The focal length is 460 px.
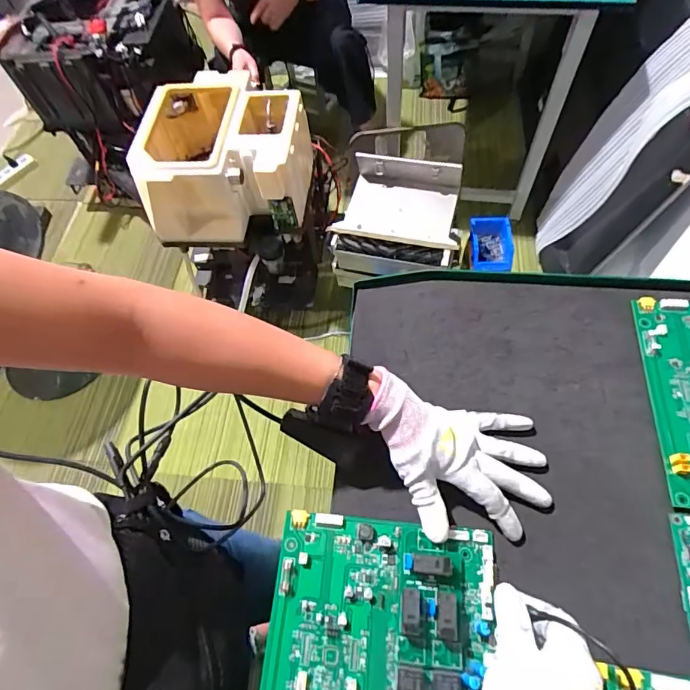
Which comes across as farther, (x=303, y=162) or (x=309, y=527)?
(x=303, y=162)

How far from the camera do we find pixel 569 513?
1.296 feet

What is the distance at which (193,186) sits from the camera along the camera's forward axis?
1.082 meters

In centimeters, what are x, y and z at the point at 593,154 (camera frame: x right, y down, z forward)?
(68.4, -52.4, 126.3)

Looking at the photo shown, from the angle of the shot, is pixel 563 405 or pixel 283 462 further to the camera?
pixel 283 462

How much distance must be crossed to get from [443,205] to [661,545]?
98.6 centimetres

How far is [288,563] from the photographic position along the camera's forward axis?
371 mm

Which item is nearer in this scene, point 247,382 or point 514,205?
point 247,382

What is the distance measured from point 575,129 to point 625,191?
0.225m

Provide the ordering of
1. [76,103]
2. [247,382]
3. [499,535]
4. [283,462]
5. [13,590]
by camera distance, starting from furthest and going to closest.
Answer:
[76,103] > [283,462] > [499,535] > [247,382] > [13,590]

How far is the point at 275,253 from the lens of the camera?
1.289 m

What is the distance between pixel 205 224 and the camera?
3.862ft

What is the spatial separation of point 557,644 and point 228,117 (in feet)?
4.439

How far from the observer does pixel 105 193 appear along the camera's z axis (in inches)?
68.51

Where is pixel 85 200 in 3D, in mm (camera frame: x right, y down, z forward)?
(-1045, -581, 1850)

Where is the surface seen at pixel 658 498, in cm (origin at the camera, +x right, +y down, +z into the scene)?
(26.5, 13.0, 38.8)

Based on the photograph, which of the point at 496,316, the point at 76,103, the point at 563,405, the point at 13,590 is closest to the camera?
the point at 13,590

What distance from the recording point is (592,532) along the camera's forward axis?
0.387 meters

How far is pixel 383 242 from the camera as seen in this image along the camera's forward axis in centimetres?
115.1

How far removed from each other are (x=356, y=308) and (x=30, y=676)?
0.377m

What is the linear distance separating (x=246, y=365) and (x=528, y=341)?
0.290m

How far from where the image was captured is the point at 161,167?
1.052 m

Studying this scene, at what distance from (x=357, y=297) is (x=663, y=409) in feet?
1.014
